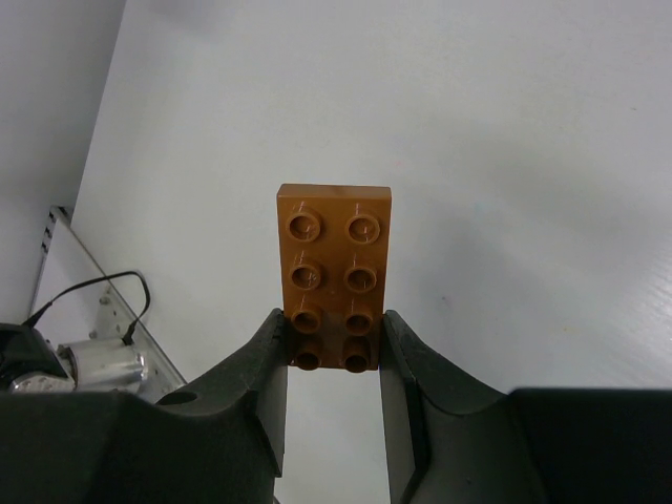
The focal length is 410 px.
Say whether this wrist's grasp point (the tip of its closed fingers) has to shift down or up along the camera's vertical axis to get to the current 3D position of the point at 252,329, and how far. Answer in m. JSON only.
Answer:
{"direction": "down", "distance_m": 0.050}

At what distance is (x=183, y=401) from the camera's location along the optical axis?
0.070 m

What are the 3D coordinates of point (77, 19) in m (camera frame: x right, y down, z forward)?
(-0.375, -0.341, 0.590)

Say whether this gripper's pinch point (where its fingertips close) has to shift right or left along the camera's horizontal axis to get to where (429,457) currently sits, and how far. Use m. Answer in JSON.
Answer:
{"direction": "right", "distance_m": 0.017}

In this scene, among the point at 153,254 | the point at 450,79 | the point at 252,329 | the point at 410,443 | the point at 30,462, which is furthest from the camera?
the point at 153,254

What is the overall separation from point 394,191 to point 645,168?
0.155 meters

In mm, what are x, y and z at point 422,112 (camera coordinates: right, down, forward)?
(63, -104, 298)

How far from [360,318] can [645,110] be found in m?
0.212

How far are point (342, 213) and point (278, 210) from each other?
0.67 inches

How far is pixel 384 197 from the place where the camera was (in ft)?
0.353

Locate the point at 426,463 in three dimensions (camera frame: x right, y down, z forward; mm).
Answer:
(15, 36, 69)

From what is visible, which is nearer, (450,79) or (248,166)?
(450,79)

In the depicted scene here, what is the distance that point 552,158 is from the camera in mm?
248

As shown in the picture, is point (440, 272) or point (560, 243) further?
point (440, 272)

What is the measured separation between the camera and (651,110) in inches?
8.65

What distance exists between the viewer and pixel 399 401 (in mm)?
96

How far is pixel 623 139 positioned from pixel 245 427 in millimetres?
255

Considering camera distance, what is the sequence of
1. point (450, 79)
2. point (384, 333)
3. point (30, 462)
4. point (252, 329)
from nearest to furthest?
point (30, 462), point (384, 333), point (450, 79), point (252, 329)

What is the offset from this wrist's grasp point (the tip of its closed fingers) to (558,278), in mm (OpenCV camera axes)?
(137, -9, 98)

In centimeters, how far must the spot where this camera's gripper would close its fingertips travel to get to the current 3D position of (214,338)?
32.3

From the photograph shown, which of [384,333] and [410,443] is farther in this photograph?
[384,333]

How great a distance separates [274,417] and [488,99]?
25.0cm

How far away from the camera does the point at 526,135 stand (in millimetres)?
257

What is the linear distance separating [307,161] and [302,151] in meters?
0.010

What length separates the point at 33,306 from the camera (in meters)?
0.774

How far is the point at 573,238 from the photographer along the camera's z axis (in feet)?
0.794

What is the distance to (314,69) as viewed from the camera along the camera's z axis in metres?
0.356
